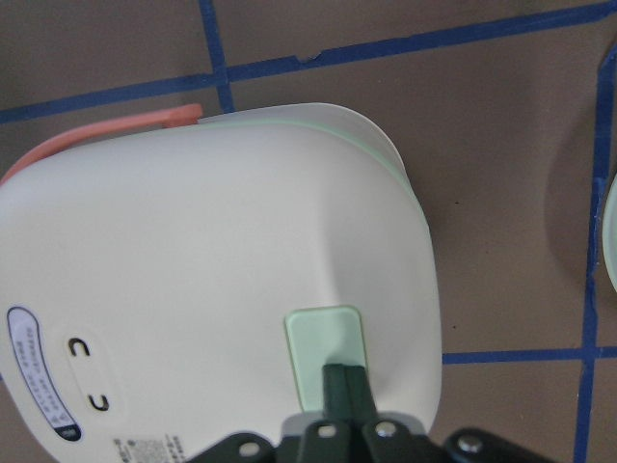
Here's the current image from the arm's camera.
> How distant is the button at (x=324, y=340) from point (x=91, y=231)? Use cm.
8.7 centimetres
> How distant is point (x=399, y=79) from point (x=430, y=266)? Use cm.
17.0 centimetres
> How distant is point (x=268, y=263) from point (x=189, y=312)? Use cm.
3.4 centimetres
